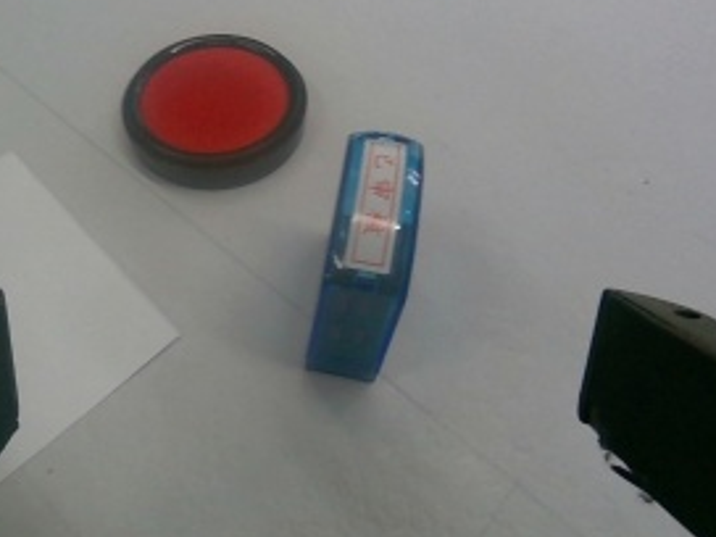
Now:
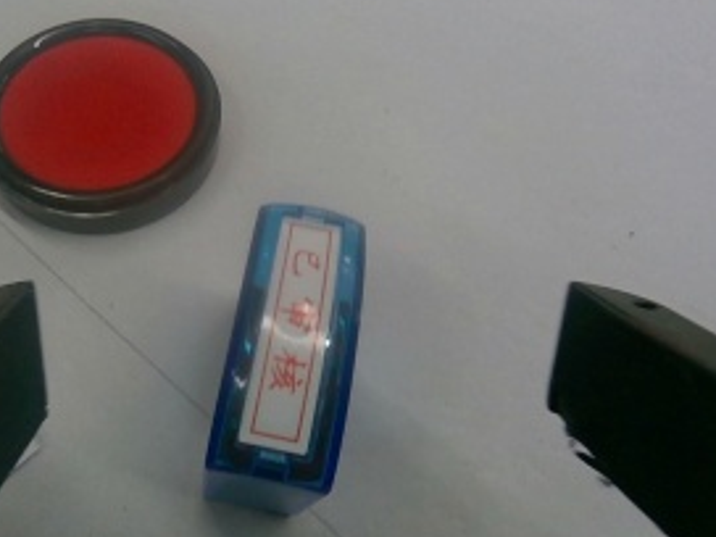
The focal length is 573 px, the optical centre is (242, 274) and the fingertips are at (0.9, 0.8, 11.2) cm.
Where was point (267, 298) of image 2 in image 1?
[357, 187]
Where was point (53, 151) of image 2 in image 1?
[183, 125]
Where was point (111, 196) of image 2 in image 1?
[227, 157]
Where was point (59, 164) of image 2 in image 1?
[187, 135]
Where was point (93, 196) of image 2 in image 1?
[213, 157]
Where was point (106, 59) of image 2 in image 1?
[220, 62]
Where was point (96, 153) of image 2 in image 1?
[215, 128]
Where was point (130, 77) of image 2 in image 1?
[239, 74]
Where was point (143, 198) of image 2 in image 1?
[251, 158]
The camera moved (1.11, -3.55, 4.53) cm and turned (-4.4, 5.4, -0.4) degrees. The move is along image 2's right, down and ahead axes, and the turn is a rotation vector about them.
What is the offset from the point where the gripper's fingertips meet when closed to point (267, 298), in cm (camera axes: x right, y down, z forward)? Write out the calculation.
Match in image 1: (357, 187)
Lens distortion: small
Without the rotation = (357, 187) rotated by (4.4, -5.4, 0.4) degrees = (304, 144)
Shift in y = 144 − 298 = -154 px
Pixels from centre = 144 − 274 = -130 px
Depth = (focal length × move down − pixels from centre × move ahead) / shift = (573 × (-3.55) − (-130) × 4.53) / (-154) = (-2034.15 − (-588.9)) / (-154) = -1445.25 / (-154) = 9.4 cm
Right of the camera = (x − centre x) × depth / focal length = (267 − 242) × 9.4 / 573 = 0.4 cm
Down from the camera = (y − centre y) × depth / focal length = (298 − 274) × 9.4 / 573 = 0.4 cm
Offset = (right, down, depth) − fingertips = (0.4, 0.4, 9.4) − (0.9, 0.8, 11.2) = (-0.5, -0.4, -1.8) cm
Would closing now pinch that exact spot? yes
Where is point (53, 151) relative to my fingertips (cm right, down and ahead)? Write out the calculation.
Match in image 1: (183, 125)
Lens distortion: small
Without the rotation = (183, 125) rotated by (4.4, -5.4, 0.4) degrees = (127, 74)
Shift in y = 74 − 151 = -77 px
Pixels from centre = 74 − 274 = -200 px
Depth = (focal length × move down − pixels from centre × move ahead) / shift = (573 × (-3.55) − (-200) × 4.53) / (-77) = (-2034.15 − (-906)) / (-77) = -1128.15 / (-77) = 14.7 cm
Right of the camera = (x − centre x) × depth / focal length = (53 − 242) × 14.7 / 573 = -4.8 cm
Down from the camera = (y − centre y) × depth / focal length = (151 − 274) × 14.7 / 573 = -3.2 cm
Offset = (right, down, depth) − fingertips = (-4.8, -3.2, 14.7) − (0.9, 0.8, 11.2) = (-5.7, -4.0, 3.5) cm
Would closing now pinch that exact spot? no
